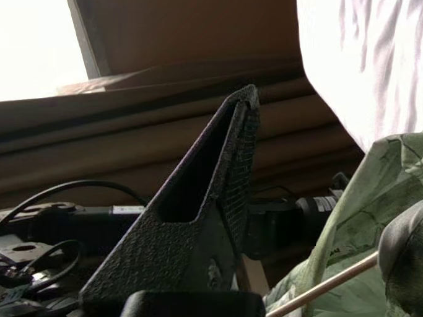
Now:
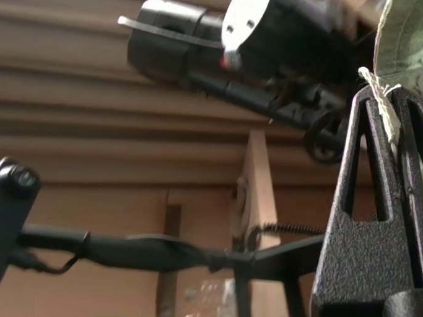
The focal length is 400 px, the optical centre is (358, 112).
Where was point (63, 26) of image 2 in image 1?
[13, 192]
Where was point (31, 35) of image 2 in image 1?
out of view
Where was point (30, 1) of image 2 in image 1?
out of view
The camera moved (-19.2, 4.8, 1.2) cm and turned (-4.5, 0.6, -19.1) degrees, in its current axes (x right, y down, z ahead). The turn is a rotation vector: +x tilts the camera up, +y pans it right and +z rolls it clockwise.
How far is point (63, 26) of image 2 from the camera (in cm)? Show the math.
In image 1: (13, 192)
Lens distortion: too large to triangulate
Depth ≈ 122.4 cm
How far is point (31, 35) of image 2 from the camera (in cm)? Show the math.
In image 1: out of view, so can't triangulate
Depth ≈ 121.0 cm
